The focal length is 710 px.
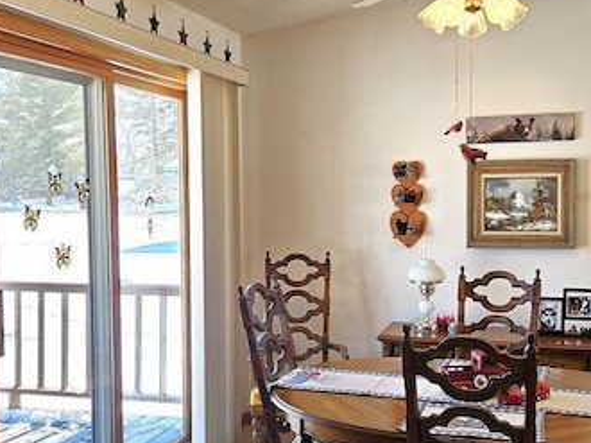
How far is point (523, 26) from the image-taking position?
4.00 m

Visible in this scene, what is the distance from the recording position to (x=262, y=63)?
4551mm

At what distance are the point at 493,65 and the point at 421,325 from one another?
1.57m

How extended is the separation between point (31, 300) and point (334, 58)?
2348mm

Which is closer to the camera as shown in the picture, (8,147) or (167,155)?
(8,147)

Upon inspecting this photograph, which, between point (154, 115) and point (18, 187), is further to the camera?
point (154, 115)

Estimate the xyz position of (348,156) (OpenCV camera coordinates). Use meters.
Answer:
(0.33, -0.40, 4.41)

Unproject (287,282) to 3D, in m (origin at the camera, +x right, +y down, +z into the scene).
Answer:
(-0.04, 0.35, 4.12)

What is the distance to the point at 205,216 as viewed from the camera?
3.93 meters

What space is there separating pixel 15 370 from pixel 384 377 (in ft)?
4.81

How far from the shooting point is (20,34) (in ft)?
8.83

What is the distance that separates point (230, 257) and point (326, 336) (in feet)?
2.47

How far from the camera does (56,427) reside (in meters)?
3.14

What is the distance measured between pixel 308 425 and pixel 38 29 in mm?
1755

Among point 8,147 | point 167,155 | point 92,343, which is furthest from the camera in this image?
point 167,155

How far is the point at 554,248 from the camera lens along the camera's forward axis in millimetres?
3966

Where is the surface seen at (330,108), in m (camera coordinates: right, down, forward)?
(0.22, -0.70, 4.44)

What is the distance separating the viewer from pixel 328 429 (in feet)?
7.93

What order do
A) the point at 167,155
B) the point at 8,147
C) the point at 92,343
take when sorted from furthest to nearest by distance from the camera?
the point at 167,155, the point at 92,343, the point at 8,147

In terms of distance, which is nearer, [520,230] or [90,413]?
[90,413]

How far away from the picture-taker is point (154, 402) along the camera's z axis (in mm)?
3920

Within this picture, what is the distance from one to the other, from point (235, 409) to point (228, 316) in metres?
0.60

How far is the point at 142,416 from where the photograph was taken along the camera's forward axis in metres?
3.82
